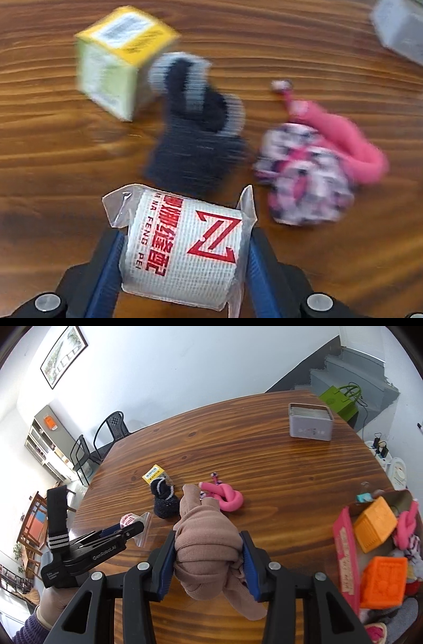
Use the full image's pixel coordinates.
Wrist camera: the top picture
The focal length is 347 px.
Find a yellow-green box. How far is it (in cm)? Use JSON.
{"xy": [120, 58], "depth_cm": 18.8}
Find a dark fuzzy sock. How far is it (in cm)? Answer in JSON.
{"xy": [196, 140], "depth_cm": 17.5}
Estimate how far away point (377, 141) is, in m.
0.271
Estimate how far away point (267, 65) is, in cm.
29.2
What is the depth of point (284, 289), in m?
0.085
